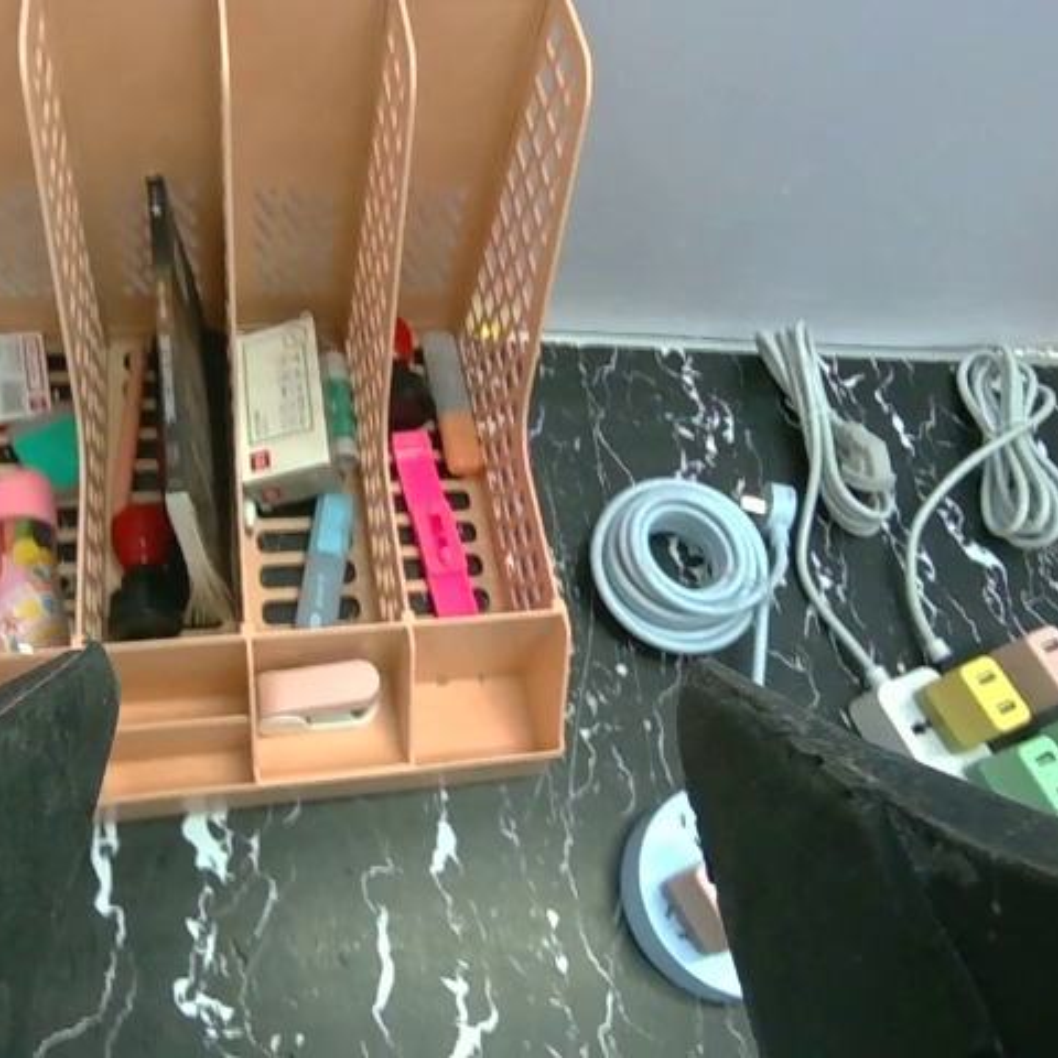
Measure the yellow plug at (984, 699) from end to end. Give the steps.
True span ≈ 4.6 cm
Endpoints: (937, 726), (1012, 684)
Span in the image = √((1012 − 937)² + (726 − 684)²) = 86 px
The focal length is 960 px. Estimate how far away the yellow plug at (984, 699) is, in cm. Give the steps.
Distance = focal length × true span / span in the image = 960 × 4.6 / 86 = 51.3 cm
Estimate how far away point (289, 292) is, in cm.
61.3
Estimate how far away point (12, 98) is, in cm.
47.4
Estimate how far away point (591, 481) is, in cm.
64.8
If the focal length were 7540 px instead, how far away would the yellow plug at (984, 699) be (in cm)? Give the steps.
Distance = focal length × true span / span in the image = 7540 × 4.6 / 86 = 403.3 cm
